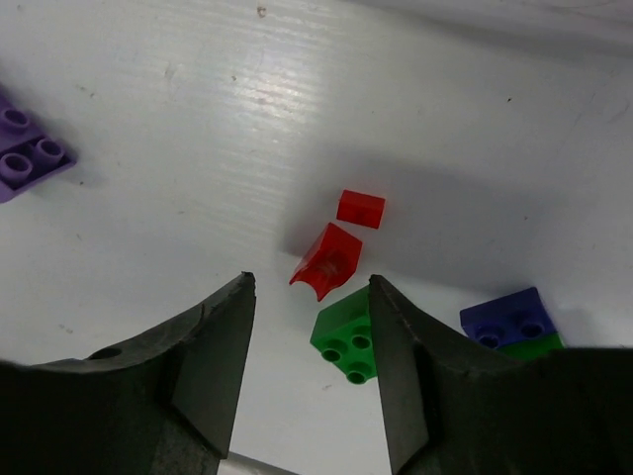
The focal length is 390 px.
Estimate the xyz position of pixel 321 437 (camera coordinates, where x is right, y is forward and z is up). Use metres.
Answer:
(-0.002, 0.241, -0.126)

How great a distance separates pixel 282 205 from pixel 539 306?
0.345 ft

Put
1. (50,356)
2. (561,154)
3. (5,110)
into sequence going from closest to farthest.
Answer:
1. (561,154)
2. (5,110)
3. (50,356)

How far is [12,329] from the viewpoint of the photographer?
0.822 ft

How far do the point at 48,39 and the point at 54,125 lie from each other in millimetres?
34

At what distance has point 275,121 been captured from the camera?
0.135 m

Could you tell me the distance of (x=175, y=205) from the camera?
0.543 feet

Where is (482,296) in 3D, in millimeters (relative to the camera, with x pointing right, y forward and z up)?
(64, 157, -25)

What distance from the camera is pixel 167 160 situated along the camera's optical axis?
154 millimetres

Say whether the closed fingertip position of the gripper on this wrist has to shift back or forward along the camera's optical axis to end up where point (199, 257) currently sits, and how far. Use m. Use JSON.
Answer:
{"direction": "forward", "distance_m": 0.030}

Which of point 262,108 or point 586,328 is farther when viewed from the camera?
point 586,328

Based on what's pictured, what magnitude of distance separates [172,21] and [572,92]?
0.125 meters

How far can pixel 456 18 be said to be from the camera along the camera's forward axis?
0.108 m

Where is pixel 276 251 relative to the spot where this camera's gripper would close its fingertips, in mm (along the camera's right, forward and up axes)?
(-15, 18, 11)

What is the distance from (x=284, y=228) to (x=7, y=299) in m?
0.196

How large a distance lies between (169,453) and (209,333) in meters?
0.026

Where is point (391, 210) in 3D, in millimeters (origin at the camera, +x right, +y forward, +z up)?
(25, 145, 9)

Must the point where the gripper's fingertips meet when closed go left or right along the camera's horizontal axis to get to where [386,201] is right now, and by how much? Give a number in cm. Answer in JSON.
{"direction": "right", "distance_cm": 2.8}

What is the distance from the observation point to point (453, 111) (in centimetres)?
12.1

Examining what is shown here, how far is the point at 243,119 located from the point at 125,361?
94mm

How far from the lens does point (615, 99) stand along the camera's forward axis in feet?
0.361

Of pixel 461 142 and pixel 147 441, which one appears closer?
pixel 147 441

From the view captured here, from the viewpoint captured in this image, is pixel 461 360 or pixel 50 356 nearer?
pixel 461 360

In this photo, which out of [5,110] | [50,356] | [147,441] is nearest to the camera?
[147,441]

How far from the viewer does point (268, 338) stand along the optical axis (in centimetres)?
20.0

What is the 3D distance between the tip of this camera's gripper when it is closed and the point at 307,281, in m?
0.012

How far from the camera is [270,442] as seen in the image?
10.19 inches
